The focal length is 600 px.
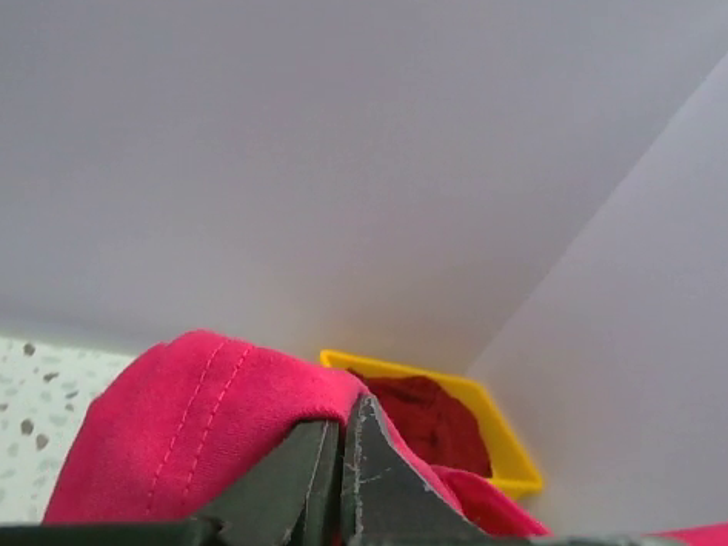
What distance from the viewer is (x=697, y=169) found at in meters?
0.906

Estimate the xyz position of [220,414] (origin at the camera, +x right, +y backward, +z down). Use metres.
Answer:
(-0.030, -0.125, 0.030)

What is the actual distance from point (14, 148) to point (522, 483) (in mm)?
842

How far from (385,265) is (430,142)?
0.202 meters

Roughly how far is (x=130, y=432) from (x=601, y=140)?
3.064 feet

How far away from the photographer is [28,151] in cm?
62.7

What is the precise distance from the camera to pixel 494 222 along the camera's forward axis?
37.32 inches

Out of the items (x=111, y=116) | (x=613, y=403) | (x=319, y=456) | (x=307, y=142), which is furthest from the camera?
(x=613, y=403)

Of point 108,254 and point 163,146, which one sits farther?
point 108,254

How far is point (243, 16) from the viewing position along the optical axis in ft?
2.064

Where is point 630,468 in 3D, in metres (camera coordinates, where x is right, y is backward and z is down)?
(0.401, -0.875, 0.294)

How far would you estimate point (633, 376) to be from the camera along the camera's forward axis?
0.910 metres

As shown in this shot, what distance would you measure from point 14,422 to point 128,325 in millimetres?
204

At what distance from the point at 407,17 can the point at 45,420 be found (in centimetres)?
59.9

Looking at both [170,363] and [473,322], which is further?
[473,322]

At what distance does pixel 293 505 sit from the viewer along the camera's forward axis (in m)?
0.078

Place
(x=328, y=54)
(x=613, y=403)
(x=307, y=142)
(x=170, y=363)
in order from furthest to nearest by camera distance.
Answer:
(x=613, y=403), (x=307, y=142), (x=328, y=54), (x=170, y=363)

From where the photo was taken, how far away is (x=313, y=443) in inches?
4.08

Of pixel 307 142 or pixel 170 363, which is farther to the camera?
pixel 307 142

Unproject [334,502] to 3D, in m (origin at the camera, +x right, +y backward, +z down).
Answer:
(-0.004, -0.086, 0.033)

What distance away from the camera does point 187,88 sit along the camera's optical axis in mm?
650

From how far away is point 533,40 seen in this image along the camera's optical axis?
0.775m

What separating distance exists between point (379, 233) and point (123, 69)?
1.294 ft
